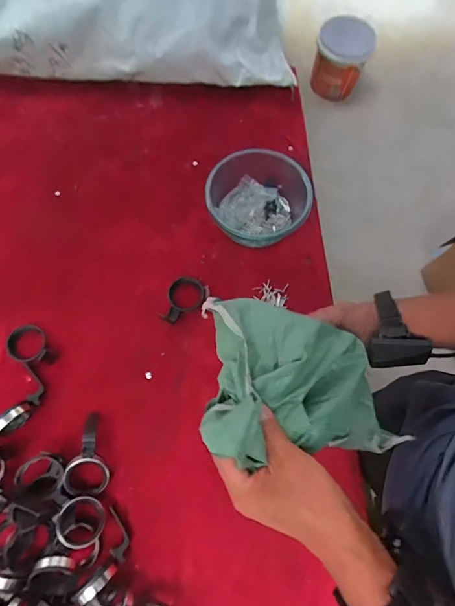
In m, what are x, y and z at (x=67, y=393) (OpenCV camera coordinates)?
(-0.292, 0.166, 0.690)

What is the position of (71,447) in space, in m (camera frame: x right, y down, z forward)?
(-0.279, 0.260, 0.678)

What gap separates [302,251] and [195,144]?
1.147 feet

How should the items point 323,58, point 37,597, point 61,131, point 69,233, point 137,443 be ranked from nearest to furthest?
point 37,597
point 137,443
point 69,233
point 61,131
point 323,58

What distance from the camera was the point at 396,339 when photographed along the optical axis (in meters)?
0.46

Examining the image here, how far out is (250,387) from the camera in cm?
36.2

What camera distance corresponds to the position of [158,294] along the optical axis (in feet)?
2.49

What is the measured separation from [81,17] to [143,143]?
0.26 m

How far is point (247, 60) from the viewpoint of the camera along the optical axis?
0.82 meters

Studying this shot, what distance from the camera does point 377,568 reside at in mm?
293

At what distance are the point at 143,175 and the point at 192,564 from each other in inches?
29.89

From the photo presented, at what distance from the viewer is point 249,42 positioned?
2.704ft

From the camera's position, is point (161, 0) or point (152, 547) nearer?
point (152, 547)

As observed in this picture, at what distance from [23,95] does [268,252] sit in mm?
671

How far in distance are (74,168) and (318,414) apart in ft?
2.50

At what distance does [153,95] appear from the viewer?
33.71 inches

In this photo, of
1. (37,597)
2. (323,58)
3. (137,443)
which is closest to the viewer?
(37,597)

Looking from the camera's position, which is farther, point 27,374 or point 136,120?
point 136,120

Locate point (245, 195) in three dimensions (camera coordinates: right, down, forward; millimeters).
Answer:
(39, -227, 794)

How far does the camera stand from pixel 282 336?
411 mm

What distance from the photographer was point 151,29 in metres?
0.84

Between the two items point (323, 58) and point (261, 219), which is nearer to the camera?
point (261, 219)

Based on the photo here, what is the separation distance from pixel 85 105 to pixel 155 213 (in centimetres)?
29.7
